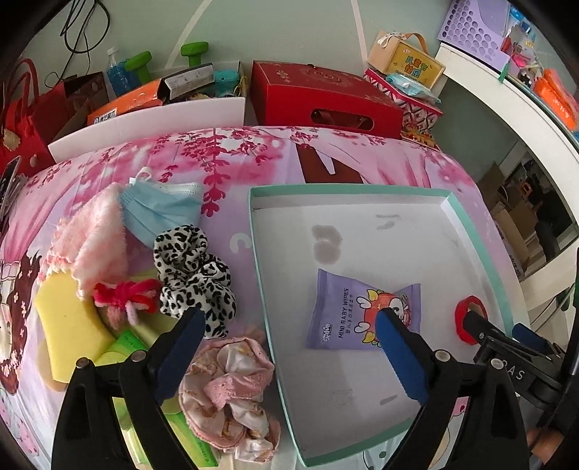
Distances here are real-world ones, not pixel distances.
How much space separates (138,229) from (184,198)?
0.05m

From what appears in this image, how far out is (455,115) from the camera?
2.181 feet

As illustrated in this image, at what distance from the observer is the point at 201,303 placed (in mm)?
122

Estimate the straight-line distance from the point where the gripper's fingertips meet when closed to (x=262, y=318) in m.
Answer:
0.05

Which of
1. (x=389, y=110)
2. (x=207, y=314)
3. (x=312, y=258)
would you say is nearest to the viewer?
(x=207, y=314)

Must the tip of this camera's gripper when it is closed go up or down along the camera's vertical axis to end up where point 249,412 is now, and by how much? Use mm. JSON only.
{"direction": "down", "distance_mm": 64}

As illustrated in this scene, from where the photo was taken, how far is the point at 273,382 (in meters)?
0.14

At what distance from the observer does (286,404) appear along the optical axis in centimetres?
11.5

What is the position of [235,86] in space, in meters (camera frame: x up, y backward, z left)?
(0.374, -0.403, 0.123)

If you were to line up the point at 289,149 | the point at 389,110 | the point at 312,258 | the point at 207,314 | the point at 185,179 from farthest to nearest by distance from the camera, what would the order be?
the point at 389,110
the point at 289,149
the point at 185,179
the point at 312,258
the point at 207,314

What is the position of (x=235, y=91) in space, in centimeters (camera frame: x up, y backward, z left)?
(34.0, -38.2, 11.4)

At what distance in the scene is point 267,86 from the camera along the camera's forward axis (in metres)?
0.32

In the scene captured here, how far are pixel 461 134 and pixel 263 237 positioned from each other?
3.971 feet

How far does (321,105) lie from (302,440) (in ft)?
1.61

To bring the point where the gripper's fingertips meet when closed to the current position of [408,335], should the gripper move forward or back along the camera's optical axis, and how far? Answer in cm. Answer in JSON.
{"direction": "back", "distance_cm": 5.0}

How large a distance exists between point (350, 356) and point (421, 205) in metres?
0.23

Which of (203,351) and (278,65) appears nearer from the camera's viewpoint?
(203,351)

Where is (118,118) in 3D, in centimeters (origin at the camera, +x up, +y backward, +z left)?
(21.0, -23.1, 27.2)

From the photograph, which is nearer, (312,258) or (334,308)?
(334,308)

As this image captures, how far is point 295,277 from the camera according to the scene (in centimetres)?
18.9

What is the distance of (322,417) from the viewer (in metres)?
0.13

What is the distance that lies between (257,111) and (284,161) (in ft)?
0.74

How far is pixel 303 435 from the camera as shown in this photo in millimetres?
122

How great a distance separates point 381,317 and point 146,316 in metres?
0.16

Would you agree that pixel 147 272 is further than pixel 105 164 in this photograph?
No

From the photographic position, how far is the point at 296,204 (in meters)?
0.23

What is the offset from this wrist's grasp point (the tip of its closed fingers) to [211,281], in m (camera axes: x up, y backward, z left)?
(0.013, -0.014, 0.052)
